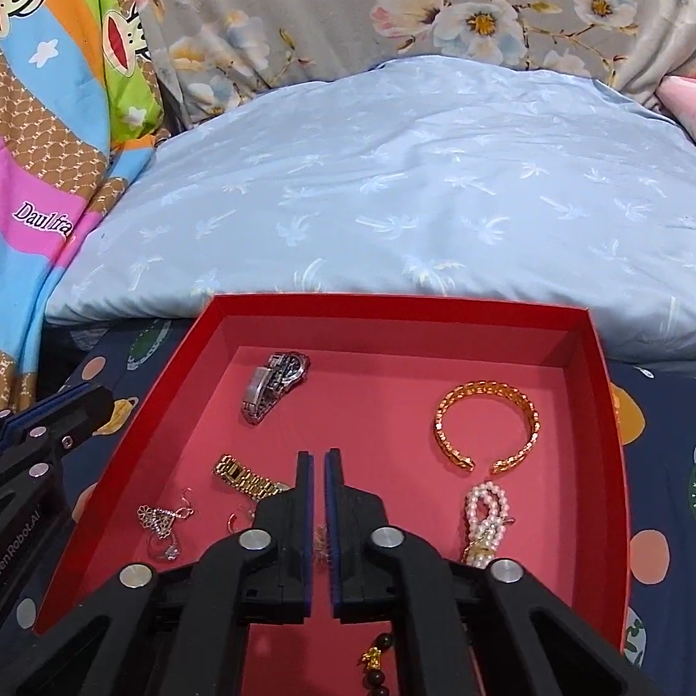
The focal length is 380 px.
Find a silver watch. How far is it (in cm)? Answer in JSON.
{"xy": [275, 384], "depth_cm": 23.8}
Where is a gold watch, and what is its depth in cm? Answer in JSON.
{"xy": [247, 477], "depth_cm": 20.5}
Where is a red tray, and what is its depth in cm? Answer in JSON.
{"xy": [377, 305], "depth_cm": 21.9}
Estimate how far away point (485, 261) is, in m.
0.233
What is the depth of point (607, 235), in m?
0.232
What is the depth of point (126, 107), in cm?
62.3
